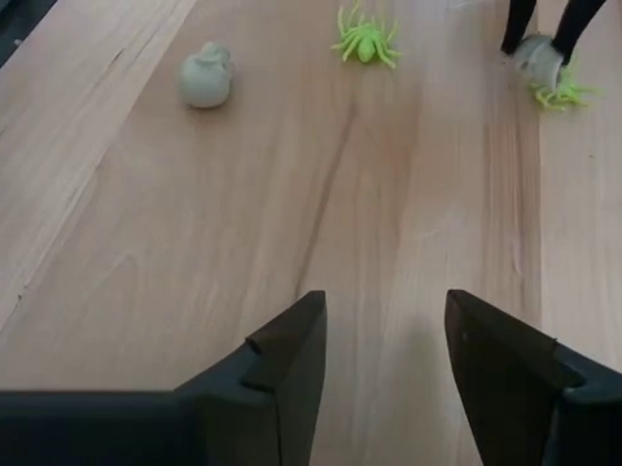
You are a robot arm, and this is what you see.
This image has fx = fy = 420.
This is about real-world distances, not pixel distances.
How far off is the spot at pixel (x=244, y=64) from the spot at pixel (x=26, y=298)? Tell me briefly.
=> It comes to 4.0 in.
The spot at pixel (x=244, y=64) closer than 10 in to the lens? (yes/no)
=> Yes.
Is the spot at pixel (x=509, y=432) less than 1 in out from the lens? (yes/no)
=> No.
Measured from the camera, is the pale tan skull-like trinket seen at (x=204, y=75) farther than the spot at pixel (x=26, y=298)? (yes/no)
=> Yes.
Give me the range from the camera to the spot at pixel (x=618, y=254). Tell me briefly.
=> Its depth is about 5.4 in.
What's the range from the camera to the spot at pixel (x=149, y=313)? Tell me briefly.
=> It's about 4.6 in away.
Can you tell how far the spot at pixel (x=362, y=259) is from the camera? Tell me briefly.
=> 5.1 in or so.
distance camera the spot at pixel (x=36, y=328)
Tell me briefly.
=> The camera is 4.4 in from the spot at pixel (x=36, y=328).
